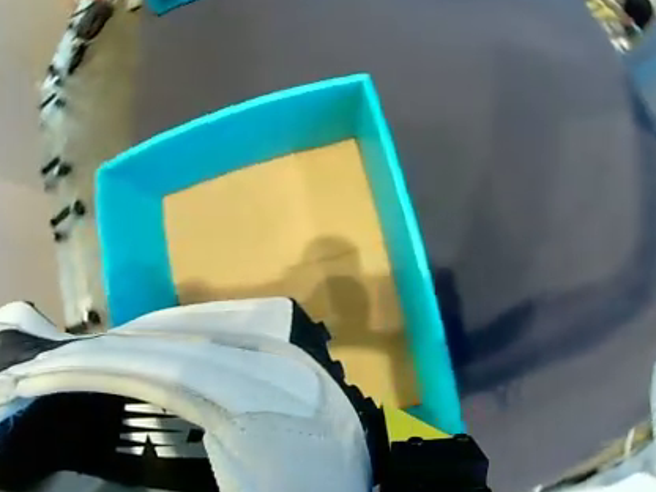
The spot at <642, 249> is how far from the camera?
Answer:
About 0.387 m.
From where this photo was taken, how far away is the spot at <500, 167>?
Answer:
About 0.414 m.
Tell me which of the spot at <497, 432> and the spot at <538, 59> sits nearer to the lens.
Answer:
The spot at <497, 432>.
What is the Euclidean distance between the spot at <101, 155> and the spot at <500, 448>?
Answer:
About 0.772 m.
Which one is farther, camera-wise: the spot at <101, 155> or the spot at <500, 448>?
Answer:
The spot at <101, 155>.
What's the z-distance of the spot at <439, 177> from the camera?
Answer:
About 0.416 m.
